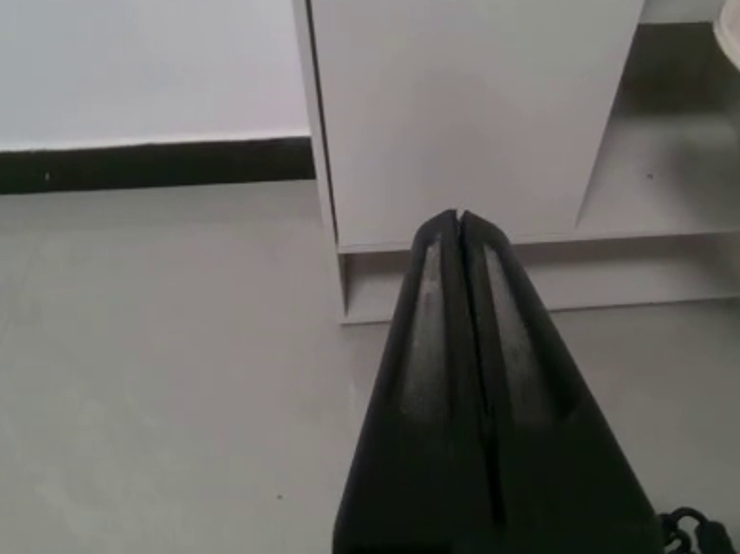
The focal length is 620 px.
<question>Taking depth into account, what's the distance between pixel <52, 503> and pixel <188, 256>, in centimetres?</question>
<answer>From pixel <52, 503> to pixel <188, 256> it is 28.3 centimetres.</answer>
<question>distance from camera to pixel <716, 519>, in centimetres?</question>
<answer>In camera coordinates, pixel <716, 519> has a depth of 53.5 centimetres.</answer>
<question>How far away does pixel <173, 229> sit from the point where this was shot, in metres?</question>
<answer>The camera is separated from pixel <173, 229> by 0.740 metres.</answer>
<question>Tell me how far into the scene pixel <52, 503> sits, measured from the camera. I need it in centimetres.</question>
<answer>From where the picture was taken, pixel <52, 503> is about 56.8 centimetres away.</answer>
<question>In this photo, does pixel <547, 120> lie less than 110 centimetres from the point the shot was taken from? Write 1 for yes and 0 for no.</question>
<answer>1</answer>
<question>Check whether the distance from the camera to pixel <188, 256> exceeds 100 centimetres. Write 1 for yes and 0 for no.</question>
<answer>0</answer>
